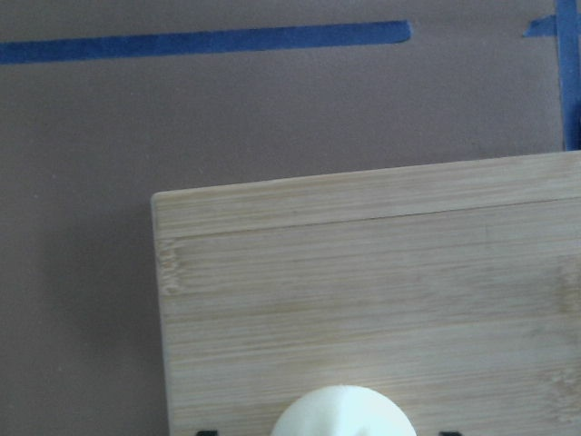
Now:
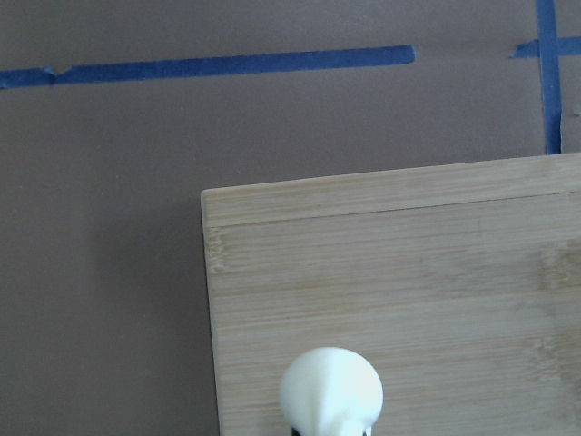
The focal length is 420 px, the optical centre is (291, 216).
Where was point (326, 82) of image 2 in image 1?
[305, 63]
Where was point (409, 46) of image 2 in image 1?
[405, 22]
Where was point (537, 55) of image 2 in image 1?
[554, 34]
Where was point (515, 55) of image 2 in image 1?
[528, 34]
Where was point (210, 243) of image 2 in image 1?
[161, 259]
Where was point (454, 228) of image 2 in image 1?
[458, 239]
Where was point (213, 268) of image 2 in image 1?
[166, 289]
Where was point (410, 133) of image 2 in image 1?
[405, 124]
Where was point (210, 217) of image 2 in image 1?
[162, 226]
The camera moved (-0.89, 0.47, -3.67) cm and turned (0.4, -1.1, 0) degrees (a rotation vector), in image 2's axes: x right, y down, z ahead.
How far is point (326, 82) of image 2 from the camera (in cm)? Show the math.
In image 1: (305, 63)
Lens distortion: small
Without the rotation = (305, 63) rotated by (-0.4, 1.1, 0) degrees = (313, 66)
Disparity in y = 66 - 82 = -16 px
Pixels from centre = 66 - 216 = -150 px
Depth = (focal length · move down - pixels from centre · move ahead) / disparity = (420 · 0.47 - (-150) · (-3.67)) / (-16) = (197.4 - 550.5) / (-16) = -353.1 / (-16) = 22.1 cm
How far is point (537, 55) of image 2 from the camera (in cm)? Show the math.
In image 1: (554, 34)
Lens distortion: small
Without the rotation = (554, 34) rotated by (-0.4, 1.1, 0) degrees = (565, 35)
Disparity in x = 565 - 537 = 28 px
Pixels from centre = 565 - 291 = 274 px
Depth = (focal length · move right - pixels from centre · move ahead) / disparity = (420 · (-0.89) - 274 · (-3.67)) / 28 = (-373.8 - (-1005.58)) / 28 = 631.78 / 28 = 22.6 cm
